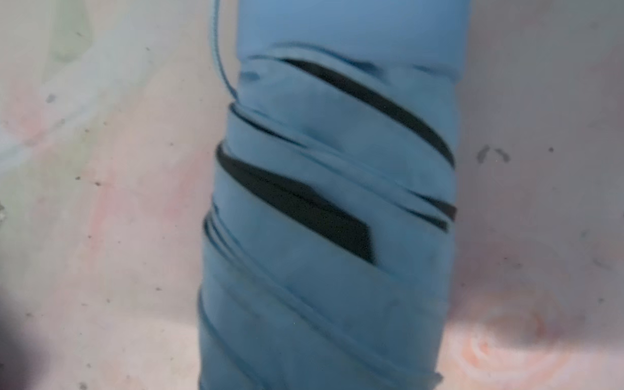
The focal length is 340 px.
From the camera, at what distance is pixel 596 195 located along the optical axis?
0.095 m

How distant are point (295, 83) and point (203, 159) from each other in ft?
0.171

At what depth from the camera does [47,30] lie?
117 mm

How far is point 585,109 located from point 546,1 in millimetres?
31

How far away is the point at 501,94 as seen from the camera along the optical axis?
0.097m

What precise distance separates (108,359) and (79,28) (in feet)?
0.338

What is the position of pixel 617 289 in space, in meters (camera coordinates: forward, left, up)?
(0.097, -0.096, -0.028)

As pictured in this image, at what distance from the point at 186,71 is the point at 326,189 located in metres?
0.067

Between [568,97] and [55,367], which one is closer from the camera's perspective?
[568,97]

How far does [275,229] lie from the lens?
7.2 cm

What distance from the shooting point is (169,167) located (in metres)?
0.116

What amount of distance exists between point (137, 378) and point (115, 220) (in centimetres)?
5.4

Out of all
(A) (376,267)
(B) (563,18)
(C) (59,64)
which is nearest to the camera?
(A) (376,267)

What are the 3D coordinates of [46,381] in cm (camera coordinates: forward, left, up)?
(13.3, 9.7, -6.4)

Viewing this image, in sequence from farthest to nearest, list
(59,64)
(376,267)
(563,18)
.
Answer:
1. (59,64)
2. (563,18)
3. (376,267)

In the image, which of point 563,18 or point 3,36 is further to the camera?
point 3,36

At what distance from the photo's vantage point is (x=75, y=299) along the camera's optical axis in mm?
127

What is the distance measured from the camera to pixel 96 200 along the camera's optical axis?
4.78 inches

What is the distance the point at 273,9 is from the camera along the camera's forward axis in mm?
76

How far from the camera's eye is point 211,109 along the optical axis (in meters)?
0.112

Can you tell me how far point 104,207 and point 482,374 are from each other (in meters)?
0.136

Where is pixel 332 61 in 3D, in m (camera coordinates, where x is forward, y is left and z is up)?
(0.072, -0.005, 0.025)

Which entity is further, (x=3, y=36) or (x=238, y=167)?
(x=3, y=36)
